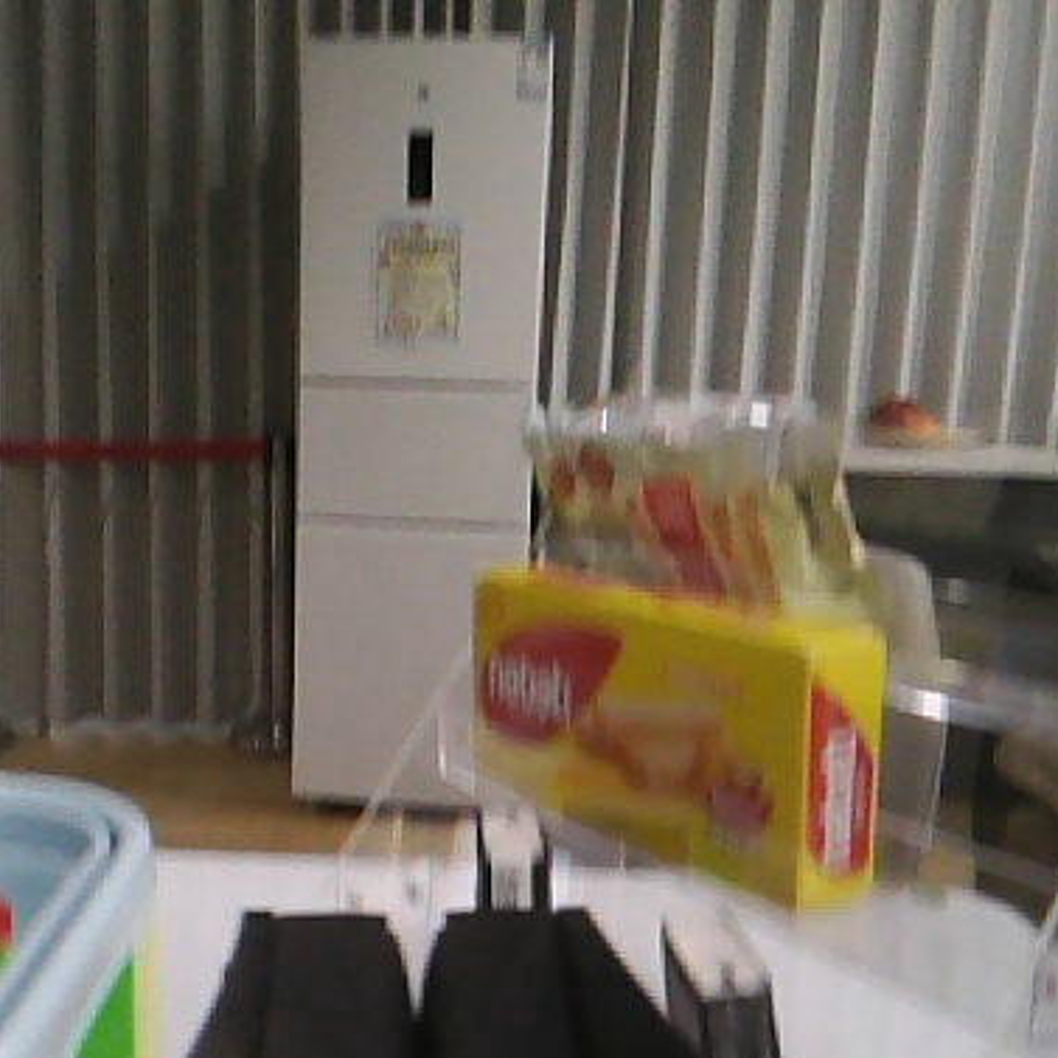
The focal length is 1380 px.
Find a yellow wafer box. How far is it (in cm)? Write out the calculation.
Pixel: (702, 731)
Opposite edges: (654, 854), (696, 603)
Size in the image = √((696 - 654)² + (854 - 603)²) = 254 px
Real size ≈ 9.7 cm
Distance = focal length × real size / size in the image = 1380 × 9.7 / 254 = 52.7 cm
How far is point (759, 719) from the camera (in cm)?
46.6
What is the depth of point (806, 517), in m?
0.51
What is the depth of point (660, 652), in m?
0.51
